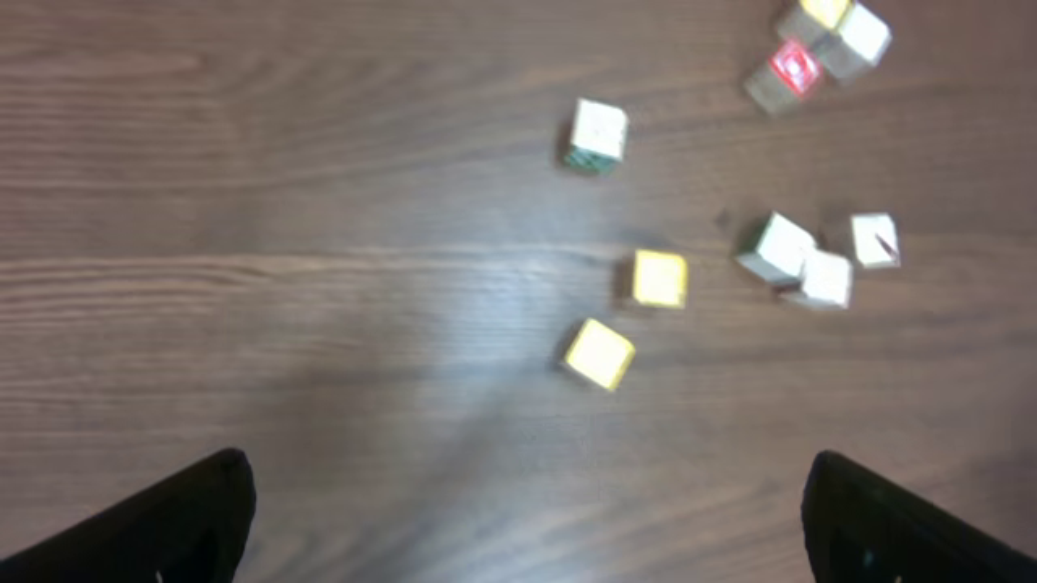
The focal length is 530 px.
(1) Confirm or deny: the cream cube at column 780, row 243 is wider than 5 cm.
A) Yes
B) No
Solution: B
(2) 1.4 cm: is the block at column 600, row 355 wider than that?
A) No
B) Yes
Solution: B
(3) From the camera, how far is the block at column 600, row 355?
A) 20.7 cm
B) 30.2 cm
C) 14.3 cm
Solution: B
